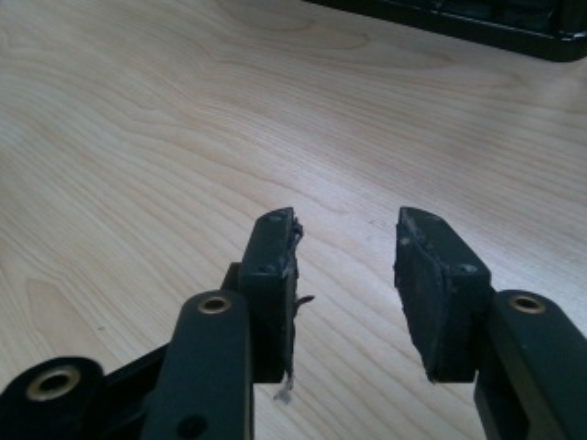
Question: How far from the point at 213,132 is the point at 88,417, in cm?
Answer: 19.9 centimetres

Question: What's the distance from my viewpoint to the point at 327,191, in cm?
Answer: 19.2 centimetres

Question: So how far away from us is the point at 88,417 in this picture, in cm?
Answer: 5.4 centimetres

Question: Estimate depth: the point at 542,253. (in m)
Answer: 0.146 metres

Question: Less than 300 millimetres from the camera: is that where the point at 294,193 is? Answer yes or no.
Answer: Yes

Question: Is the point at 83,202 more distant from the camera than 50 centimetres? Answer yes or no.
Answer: No

